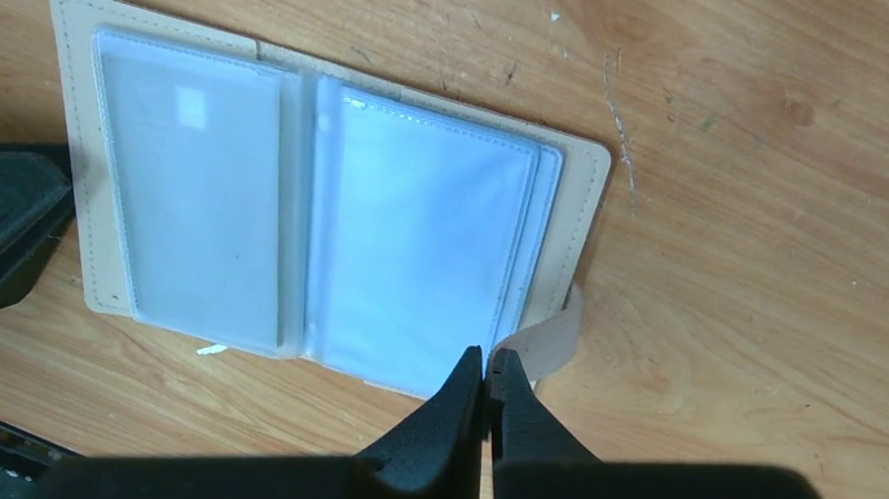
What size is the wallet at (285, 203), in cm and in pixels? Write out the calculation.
True size: about 16.6 cm
Edges: (69, 145), (570, 281)
Size in the image = sqrt((570 - 69)^2 + (281 - 145)^2) = 519 px
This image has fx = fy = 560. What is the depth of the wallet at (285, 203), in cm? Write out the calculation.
Depth = focal length * true size / size in the image = 560 * 16.6 / 519 = 17.9 cm
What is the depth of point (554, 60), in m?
0.14
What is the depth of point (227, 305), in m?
0.19
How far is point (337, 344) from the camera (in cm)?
19.7
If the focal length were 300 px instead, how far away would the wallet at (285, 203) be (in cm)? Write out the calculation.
Depth = focal length * true size / size in the image = 300 * 16.6 / 519 = 9.6 cm
